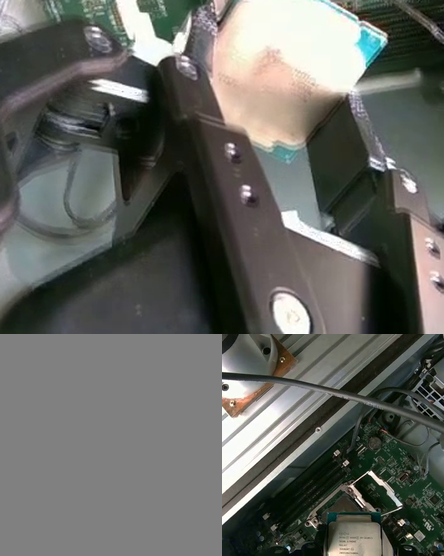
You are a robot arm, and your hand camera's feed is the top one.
Depth of the spot at pixel [403, 322] from the viewer? Roughly is fine. 8 cm
I'd like the distance from the camera to the spot at pixel [2, 52]. Roughly is fine. 9 cm
Tell me if the spot at pixel [184, 83] is farther away than the spot at pixel [432, 165]. (Y/N) N
How far away from the viewer does the spot at pixel [358, 63] sit? Roughly is fine. 14 cm
What's the length of the vector from the spot at pixel [184, 83] to the spot at pixel [321, 71]? Roughly is fine. 5 cm
Which is farther away in this picture, the spot at pixel [321, 71] or the spot at pixel [148, 281]? the spot at pixel [321, 71]
